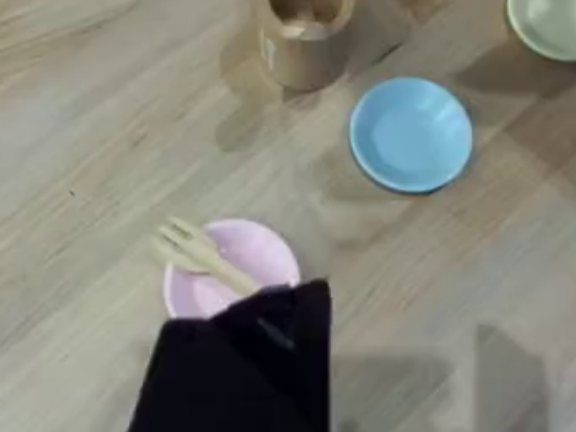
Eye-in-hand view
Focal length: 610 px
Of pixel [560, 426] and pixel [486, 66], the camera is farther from pixel [486, 66].
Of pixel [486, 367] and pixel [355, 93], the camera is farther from pixel [355, 93].
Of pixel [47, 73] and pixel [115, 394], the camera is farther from pixel [47, 73].
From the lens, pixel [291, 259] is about 36.4 centimetres away.
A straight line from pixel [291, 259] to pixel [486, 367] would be 13.4 centimetres long.
